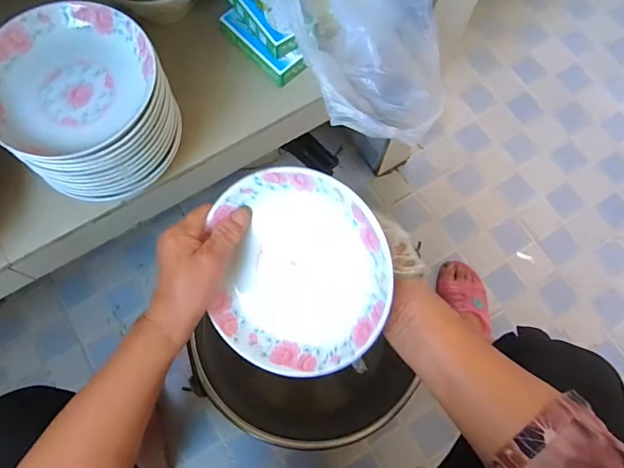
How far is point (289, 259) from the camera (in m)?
0.36
